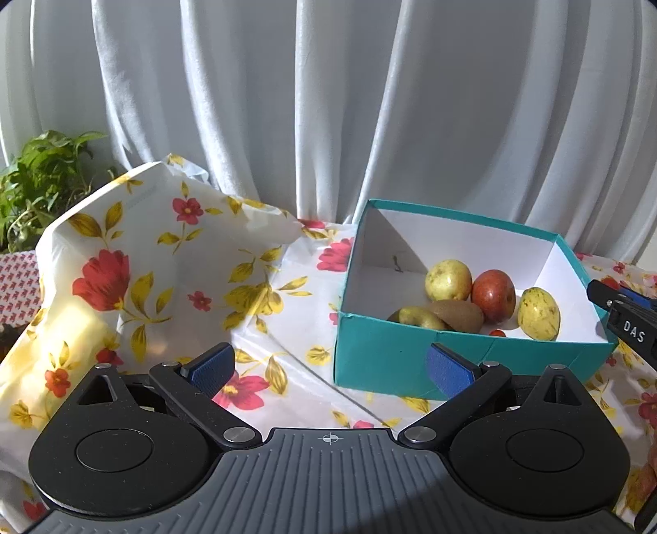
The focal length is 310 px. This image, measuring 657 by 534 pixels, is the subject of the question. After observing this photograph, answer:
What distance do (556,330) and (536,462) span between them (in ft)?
1.22

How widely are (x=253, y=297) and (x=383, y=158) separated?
0.28m

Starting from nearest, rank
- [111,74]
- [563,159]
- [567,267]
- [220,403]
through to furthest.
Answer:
1. [220,403]
2. [567,267]
3. [111,74]
4. [563,159]

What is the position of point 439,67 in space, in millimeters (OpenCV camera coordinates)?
(159, -292, 348)

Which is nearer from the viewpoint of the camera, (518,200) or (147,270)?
(147,270)

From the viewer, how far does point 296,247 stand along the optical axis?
46.8 cm

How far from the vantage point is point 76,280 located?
23.1cm

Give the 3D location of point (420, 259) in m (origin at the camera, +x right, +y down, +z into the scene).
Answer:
(0.131, -0.017, 0.426)

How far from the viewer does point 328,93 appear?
376mm

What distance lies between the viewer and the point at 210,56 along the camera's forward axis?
1.098 ft

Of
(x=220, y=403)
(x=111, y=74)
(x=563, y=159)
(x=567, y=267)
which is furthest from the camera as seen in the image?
(x=563, y=159)

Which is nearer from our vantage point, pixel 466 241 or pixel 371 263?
pixel 466 241

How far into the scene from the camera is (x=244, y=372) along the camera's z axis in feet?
1.01

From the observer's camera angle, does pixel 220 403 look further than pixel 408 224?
No

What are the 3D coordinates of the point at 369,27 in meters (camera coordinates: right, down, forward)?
(0.058, -0.339, 0.325)

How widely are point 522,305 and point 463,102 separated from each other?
0.31 metres

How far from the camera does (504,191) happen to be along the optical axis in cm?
48.1

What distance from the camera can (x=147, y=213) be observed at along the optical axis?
0.32 m

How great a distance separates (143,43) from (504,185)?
0.68 meters

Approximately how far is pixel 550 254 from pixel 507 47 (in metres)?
0.33

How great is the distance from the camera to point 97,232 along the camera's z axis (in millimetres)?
259

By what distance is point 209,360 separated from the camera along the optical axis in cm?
10.9

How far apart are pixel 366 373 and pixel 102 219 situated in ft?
1.04
